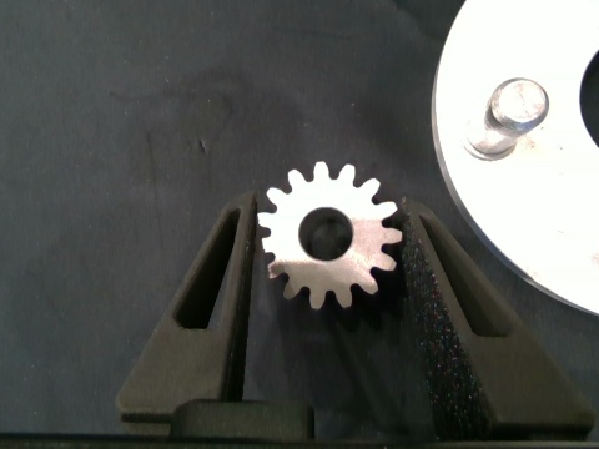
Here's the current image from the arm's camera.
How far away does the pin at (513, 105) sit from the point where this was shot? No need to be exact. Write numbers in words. ten centimetres
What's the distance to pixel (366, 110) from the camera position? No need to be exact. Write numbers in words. fourteen centimetres
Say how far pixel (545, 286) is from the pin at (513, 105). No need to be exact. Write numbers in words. six centimetres
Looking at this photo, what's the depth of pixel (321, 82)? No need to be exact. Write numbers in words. fifteen centimetres
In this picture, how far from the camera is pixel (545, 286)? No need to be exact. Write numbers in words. twelve centimetres
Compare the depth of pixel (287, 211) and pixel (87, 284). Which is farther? pixel (87, 284)
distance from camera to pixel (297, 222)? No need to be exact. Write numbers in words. twelve centimetres
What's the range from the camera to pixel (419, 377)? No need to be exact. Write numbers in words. thirteen centimetres
